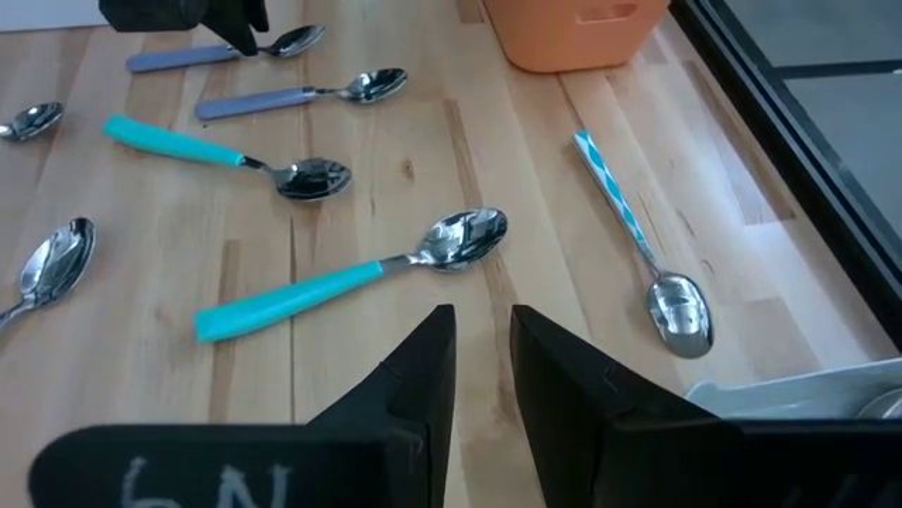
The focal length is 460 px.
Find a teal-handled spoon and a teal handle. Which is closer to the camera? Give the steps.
Teal-handled spoon: pixel (461, 239), depth: about 28.9 cm
Teal handle: pixel (223, 322), depth: about 25.7 cm
Comparison: 25.7 < 28.9
Closer: teal handle
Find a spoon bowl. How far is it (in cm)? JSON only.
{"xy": [58, 261], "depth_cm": 27.3}
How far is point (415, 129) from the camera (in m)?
0.35
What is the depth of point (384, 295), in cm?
28.4
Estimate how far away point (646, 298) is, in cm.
28.7
